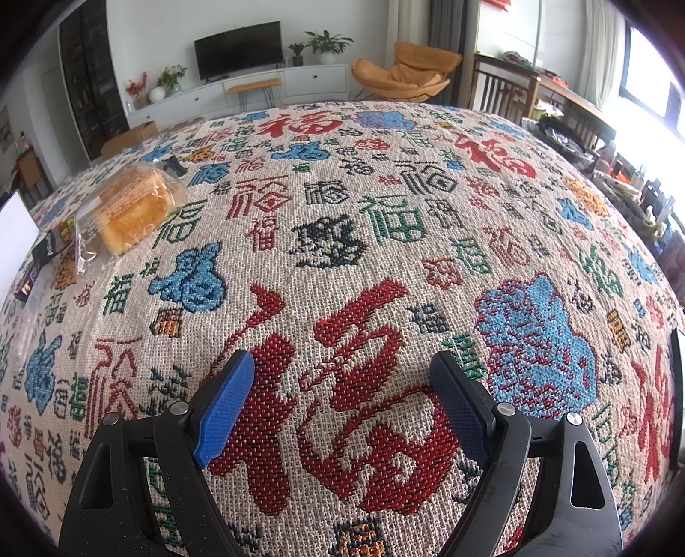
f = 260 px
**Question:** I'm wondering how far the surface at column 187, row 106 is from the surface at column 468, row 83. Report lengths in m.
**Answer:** 2.583

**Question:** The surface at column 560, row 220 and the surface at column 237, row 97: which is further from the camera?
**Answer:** surface at column 237, row 97

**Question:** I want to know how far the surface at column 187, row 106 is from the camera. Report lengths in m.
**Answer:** 1.855

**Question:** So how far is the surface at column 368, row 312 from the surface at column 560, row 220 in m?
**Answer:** 0.225

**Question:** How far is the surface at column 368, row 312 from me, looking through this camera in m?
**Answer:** 0.132

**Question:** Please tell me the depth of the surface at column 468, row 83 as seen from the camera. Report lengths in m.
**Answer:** 1.524

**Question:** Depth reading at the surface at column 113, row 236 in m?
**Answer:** 0.147

